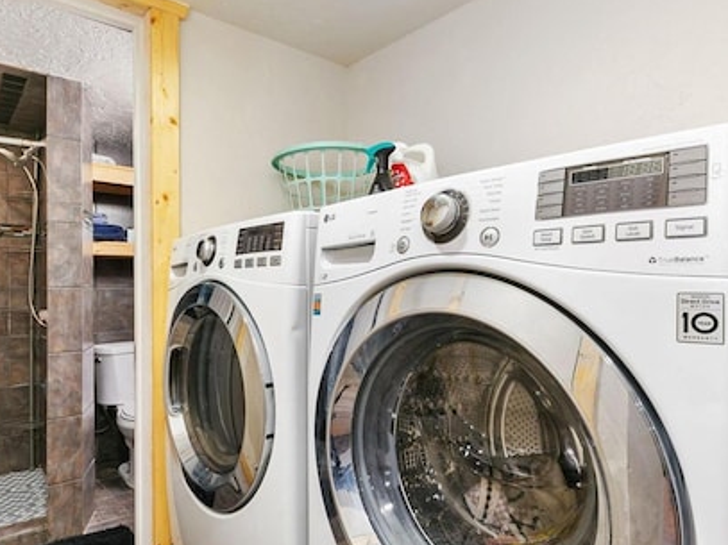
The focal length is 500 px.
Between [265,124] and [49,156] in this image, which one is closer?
[265,124]

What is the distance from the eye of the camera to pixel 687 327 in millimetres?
573

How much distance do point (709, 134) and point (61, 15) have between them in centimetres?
193

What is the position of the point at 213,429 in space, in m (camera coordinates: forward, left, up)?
(1.30, 0.41, -0.43)

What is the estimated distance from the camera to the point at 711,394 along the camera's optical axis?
1.82 feet

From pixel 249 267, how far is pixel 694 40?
1.17 metres

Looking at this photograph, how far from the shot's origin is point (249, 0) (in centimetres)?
167

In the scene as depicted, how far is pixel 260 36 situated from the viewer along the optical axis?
1.90 meters

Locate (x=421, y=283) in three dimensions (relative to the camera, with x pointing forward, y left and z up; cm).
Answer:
(78, -8, -2)

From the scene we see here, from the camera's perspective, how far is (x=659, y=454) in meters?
0.58

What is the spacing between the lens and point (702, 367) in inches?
22.1

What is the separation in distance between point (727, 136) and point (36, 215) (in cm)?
326

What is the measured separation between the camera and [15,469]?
2.71 metres

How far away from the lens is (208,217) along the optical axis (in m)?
1.70

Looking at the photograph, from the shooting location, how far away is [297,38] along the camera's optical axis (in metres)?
1.94

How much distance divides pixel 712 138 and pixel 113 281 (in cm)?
320

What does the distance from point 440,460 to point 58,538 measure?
2211 millimetres

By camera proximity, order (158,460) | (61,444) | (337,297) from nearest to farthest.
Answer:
(337,297) < (158,460) < (61,444)

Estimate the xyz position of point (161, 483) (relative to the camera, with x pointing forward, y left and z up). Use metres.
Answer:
(1.49, 0.64, -0.67)

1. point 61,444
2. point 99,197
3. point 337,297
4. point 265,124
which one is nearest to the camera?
point 337,297

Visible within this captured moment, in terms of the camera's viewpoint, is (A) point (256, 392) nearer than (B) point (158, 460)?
Yes

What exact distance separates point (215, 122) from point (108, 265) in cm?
178

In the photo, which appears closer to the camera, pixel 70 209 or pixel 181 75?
pixel 181 75
